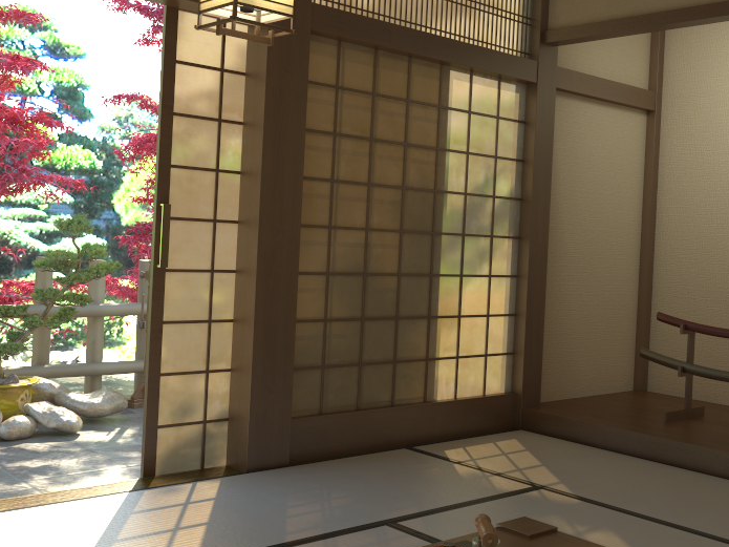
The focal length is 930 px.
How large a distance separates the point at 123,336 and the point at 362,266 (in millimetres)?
6326

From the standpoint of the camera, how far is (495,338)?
5.90 metres

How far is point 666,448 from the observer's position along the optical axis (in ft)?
16.9

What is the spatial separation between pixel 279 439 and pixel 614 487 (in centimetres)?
169

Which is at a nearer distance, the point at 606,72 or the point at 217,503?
the point at 217,503

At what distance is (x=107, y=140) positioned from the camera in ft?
34.8

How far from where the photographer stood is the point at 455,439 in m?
5.56

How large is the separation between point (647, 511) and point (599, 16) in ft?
9.91

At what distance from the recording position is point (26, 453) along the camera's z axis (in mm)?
5341

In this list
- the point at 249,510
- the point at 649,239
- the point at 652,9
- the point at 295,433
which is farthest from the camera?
the point at 649,239

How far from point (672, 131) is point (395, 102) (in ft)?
8.39

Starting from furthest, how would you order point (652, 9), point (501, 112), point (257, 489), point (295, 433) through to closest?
point (501, 112)
point (652, 9)
point (295, 433)
point (257, 489)

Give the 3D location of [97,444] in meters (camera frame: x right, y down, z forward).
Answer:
(-1.55, 0.99, 5.60)

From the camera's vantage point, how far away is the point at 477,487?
14.7ft

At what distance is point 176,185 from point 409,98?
1506 millimetres

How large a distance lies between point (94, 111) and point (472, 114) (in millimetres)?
6147

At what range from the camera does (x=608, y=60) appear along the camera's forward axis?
21.2ft

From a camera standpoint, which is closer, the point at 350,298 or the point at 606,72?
the point at 350,298

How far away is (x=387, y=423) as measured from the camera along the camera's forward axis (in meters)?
5.29

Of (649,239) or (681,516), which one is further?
(649,239)

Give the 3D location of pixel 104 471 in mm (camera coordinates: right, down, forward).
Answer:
(-1345, 1028, 4991)

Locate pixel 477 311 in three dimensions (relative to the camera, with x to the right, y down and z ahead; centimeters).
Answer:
(71, 24, 578)

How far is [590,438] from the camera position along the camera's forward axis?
18.2ft
